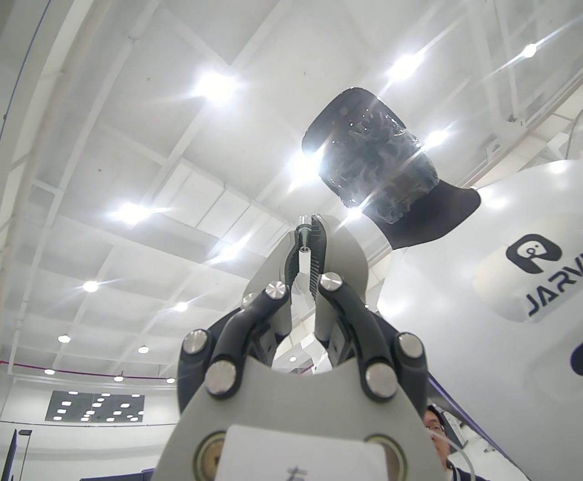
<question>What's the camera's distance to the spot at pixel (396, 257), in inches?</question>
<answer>12.9 inches</answer>
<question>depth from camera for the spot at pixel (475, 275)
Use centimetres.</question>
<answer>19.5 centimetres</answer>
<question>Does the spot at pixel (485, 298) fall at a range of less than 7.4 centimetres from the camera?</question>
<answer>no</answer>
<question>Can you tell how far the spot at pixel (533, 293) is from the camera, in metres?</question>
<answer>0.152 metres</answer>
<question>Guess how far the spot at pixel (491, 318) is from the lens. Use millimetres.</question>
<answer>170 millimetres</answer>
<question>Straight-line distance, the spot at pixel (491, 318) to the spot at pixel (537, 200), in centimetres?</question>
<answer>12.3 centimetres</answer>
